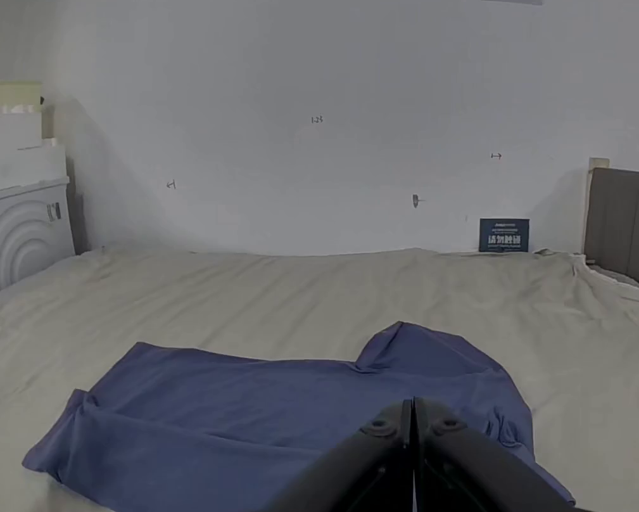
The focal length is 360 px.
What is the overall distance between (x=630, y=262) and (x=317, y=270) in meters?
0.84

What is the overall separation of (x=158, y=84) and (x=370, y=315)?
1.29 meters

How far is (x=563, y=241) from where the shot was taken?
40.73 inches

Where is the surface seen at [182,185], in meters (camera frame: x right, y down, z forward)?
(-0.562, -0.270, 1.399)

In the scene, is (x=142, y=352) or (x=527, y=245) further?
(x=527, y=245)

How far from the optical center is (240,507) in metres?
0.32

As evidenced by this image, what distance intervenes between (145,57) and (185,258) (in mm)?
874

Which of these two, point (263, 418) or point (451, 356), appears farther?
point (451, 356)

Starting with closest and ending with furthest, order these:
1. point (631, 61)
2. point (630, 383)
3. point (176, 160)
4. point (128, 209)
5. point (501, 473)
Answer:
point (501, 473) < point (630, 383) < point (631, 61) < point (176, 160) < point (128, 209)

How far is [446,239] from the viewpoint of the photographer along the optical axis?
116.0 cm

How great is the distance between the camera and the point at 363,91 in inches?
43.76

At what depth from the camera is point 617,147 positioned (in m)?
0.89

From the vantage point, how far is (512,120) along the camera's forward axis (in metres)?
0.99

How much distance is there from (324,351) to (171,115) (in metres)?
1.19

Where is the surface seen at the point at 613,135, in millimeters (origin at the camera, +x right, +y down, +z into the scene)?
(970, -421, 881)

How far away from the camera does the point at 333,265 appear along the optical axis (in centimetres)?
107.8

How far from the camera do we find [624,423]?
0.979ft

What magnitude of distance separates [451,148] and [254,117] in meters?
0.70

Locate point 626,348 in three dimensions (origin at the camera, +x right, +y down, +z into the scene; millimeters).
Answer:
(489, 162, 424)

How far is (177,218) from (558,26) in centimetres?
159.7

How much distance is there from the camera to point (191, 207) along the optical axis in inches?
55.54

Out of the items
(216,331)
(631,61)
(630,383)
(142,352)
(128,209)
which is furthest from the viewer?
(128,209)

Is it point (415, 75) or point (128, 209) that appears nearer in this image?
point (415, 75)
